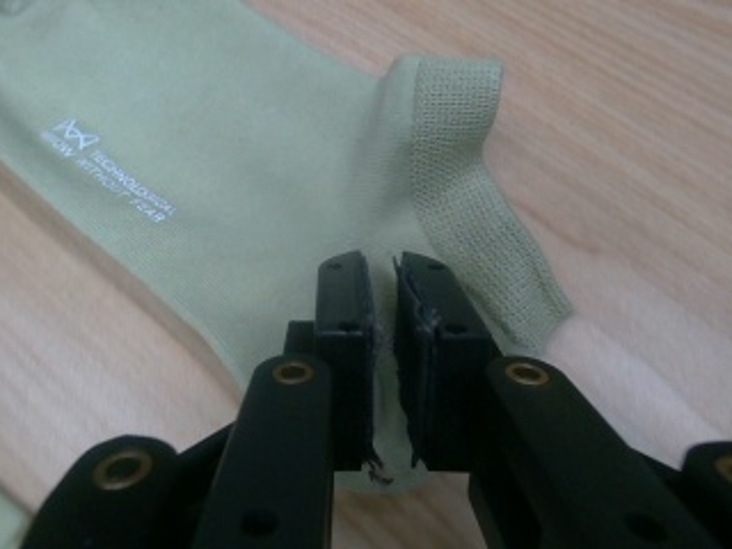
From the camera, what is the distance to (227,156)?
0.411 ft

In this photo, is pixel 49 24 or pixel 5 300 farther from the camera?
pixel 49 24

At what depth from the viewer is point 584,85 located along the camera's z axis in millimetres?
138

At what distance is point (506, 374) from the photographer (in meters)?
0.07

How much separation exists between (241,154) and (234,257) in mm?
29

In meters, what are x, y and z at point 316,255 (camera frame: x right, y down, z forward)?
(-0.010, -0.004, 0.101)

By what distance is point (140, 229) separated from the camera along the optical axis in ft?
0.39

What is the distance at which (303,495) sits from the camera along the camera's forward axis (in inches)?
1.95

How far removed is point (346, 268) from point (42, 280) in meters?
0.08

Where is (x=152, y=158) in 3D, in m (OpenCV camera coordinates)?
(-0.055, -0.030, 0.125)

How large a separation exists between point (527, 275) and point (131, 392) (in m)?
0.09

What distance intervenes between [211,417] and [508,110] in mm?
107

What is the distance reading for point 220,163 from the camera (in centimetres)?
12.5

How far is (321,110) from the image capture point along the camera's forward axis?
13.0 cm

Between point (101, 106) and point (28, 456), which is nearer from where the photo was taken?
point (28, 456)

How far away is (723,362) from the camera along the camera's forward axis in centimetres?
11.7

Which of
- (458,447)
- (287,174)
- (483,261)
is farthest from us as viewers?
(287,174)

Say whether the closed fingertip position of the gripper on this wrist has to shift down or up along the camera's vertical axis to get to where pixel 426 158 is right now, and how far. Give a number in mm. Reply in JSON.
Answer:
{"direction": "up", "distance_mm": 30}

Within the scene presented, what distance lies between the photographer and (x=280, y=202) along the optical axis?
122mm

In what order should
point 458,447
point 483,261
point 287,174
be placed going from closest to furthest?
point 458,447
point 483,261
point 287,174

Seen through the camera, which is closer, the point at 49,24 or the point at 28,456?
the point at 28,456

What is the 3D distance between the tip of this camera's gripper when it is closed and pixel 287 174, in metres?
0.04

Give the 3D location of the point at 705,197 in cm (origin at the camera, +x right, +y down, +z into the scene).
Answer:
(8.5, -1.9, 13.0)

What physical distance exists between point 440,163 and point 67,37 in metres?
0.11

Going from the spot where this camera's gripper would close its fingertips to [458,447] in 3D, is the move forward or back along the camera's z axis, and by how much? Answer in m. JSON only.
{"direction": "back", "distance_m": 0.037}

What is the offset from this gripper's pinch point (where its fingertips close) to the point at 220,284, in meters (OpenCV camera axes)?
(-0.035, -0.004, 0.002)
